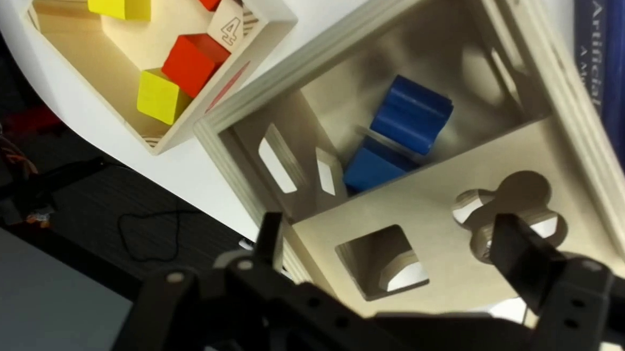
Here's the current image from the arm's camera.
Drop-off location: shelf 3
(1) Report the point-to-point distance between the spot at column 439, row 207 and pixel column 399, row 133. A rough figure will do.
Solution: 85 millimetres
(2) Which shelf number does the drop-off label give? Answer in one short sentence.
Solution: The label gives shelf 3.
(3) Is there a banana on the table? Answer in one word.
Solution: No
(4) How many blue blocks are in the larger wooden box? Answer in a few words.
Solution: Two blue blocks
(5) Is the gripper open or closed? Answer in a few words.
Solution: It is open
